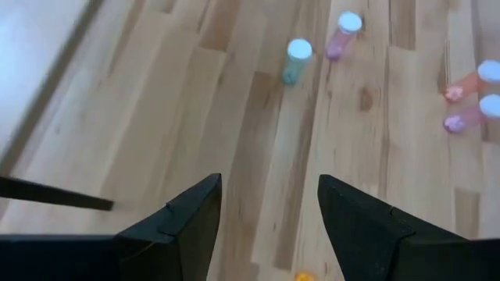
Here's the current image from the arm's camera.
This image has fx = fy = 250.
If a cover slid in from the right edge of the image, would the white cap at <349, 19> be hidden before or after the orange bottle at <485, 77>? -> after
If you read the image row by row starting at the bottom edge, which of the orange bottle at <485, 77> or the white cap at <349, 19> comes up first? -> the orange bottle
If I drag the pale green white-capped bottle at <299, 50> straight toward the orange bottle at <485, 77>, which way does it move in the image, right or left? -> right
